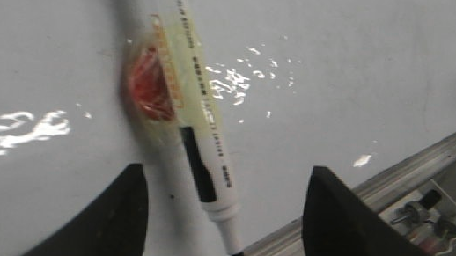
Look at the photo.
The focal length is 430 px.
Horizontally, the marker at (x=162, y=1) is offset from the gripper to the left.
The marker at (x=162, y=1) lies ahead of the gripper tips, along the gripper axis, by 5.0 centimeters.
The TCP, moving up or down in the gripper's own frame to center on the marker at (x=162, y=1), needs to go 4.3 centimeters up.
